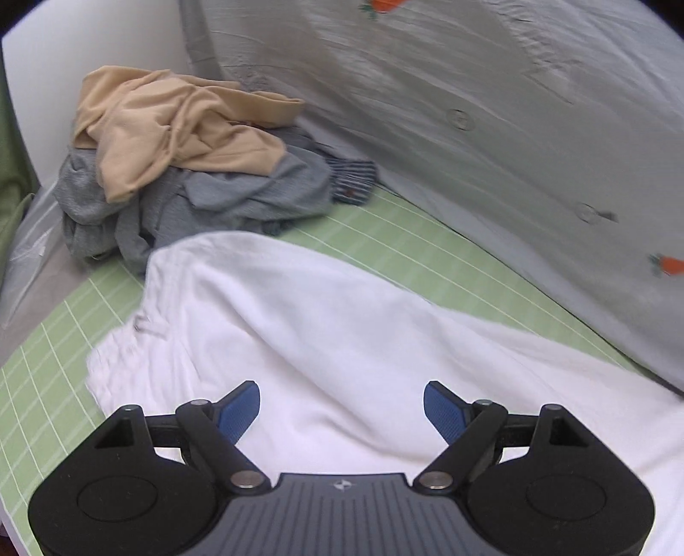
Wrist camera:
### distance camera pixel (238, 59)
About 43.0 cm.

### Locate a grey sheet with one point. Not visible? Then just say missing.
(514, 129)

### Which is closer: pixel (119, 121), pixel (128, 438)?
Pixel (128, 438).

